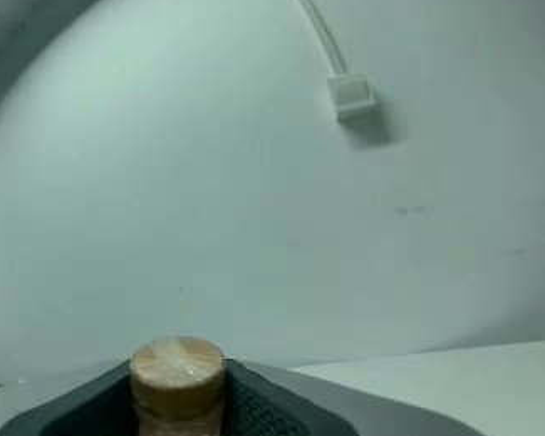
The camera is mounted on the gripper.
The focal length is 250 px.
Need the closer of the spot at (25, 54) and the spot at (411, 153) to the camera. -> spot at (411, 153)
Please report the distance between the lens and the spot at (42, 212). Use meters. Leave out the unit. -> 0.785
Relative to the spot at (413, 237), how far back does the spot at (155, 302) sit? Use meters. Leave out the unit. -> 0.101
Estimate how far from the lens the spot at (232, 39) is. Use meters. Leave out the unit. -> 0.652
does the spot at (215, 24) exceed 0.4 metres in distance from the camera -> yes
